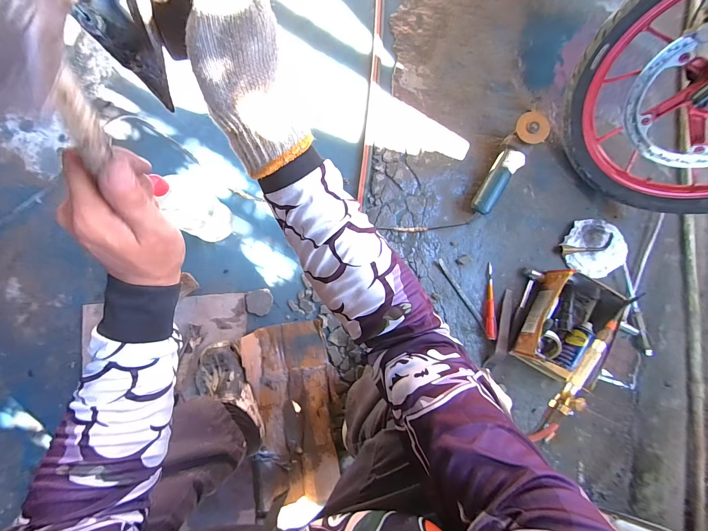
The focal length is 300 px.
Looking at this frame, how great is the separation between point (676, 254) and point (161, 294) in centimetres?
133.4

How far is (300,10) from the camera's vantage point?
2.733 ft

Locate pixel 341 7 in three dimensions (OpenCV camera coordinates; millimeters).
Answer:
(-36, -727, 857)

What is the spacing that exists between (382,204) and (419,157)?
0.554ft

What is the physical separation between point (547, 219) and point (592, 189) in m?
0.16

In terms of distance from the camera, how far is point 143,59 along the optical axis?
0.24m

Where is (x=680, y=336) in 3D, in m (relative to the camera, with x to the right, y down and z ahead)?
(0.977, 0.211, 0.909)

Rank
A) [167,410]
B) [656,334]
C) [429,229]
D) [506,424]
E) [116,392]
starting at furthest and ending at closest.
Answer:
[656,334]
[429,229]
[167,410]
[116,392]
[506,424]

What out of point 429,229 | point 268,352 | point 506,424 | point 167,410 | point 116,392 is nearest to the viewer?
point 506,424

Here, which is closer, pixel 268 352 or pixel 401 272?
pixel 401 272

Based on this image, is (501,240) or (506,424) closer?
(506,424)

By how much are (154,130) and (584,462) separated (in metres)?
1.47

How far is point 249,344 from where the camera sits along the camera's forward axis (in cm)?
68.7

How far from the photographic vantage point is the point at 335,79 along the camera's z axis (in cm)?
84.1

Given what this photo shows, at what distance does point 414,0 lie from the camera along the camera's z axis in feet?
2.88

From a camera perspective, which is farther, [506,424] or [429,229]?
[429,229]

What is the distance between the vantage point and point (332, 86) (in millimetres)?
840

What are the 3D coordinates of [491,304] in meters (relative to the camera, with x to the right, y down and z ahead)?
(0.367, 0.104, 0.810)

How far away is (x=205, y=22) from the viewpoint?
173mm

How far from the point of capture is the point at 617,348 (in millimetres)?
930

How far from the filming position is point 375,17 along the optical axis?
2.824 ft

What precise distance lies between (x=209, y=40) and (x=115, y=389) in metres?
0.29

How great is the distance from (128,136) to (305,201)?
781mm
